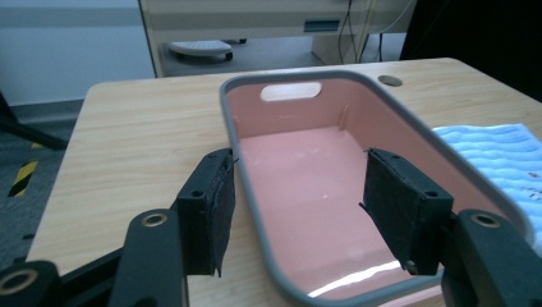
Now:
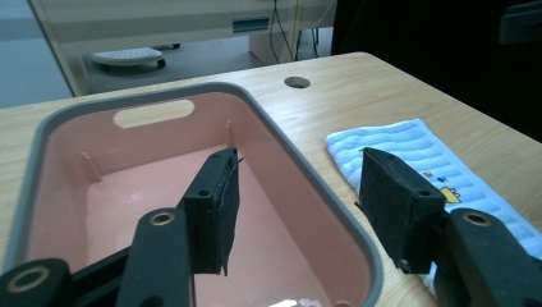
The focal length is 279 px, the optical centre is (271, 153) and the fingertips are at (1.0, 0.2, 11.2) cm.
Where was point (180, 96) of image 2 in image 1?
[313, 79]
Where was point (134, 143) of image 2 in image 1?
[269, 115]
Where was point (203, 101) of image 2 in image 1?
[329, 85]
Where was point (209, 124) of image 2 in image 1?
[328, 106]
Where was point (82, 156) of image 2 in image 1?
[234, 119]
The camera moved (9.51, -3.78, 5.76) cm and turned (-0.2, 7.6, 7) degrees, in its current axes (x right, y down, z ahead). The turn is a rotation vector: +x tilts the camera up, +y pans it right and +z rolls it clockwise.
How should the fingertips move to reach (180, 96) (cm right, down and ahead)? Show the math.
In image 1: (313, 79)
Lens distortion: small
Corrected for the turn = (313, 79) rotated by (0.2, -7.6, -7) degrees = (267, 76)
Shift in x = 267 − 180 = 87 px
Pixels from centre = 267 − 271 = -4 px
Depth = (focal length × move right − pixels from centre × move ahead) ÷ shift = (279 × 9.51 − (-4) × 5.76) ÷ 87 = (2653.29 − (-23.04)) ÷ 87 = 2676.33 ÷ 87 = 30.8 cm
Right of the camera = (x − centre x) × depth ÷ focal length = (180 − 271) × 30.8 ÷ 279 = -10.0 cm
Down from the camera = (y − centre y) × depth ÷ focal length = (96 − 153) × 30.8 ÷ 279 = -6.3 cm
From the fingertips = (right, down, depth) − fingertips = (-10.0, -6.3, 30.8) − (1.0, 0.2, 11.2) = (-11.0, -6.5, 19.6) cm
Would closing now pinch that exact spot? no
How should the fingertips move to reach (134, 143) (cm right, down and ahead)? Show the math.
In image 1: (269, 115)
Lens distortion: small
Corrected for the turn = (269, 115) rotated by (0.2, -7.6, -7) degrees = (227, 116)
Shift in x = 227 − 134 = 93 px
Pixels from centre = 227 − 271 = -44 px
Depth = (focal length × move right − pixels from centre × move ahead) ÷ shift = (279 × 9.51 − (-44) × 5.76) ÷ 93 = (2653.29 − (-253.44)) ÷ 93 = 2906.73 ÷ 93 = 31.3 cm
Right of the camera = (x − centre x) × depth ÷ focal length = (134 − 271) × 31.3 ÷ 279 = -15.4 cm
Down from the camera = (y − centre y) × depth ÷ focal length = (143 − 153) × 31.3 ÷ 279 = -1.1 cm
From the fingertips = (right, down, depth) − fingertips = (-15.4, -1.1, 31.3) − (1.0, 0.2, 11.2) = (-16.4, -1.3, 20.1) cm
Would closing now pinch that exact spot? no
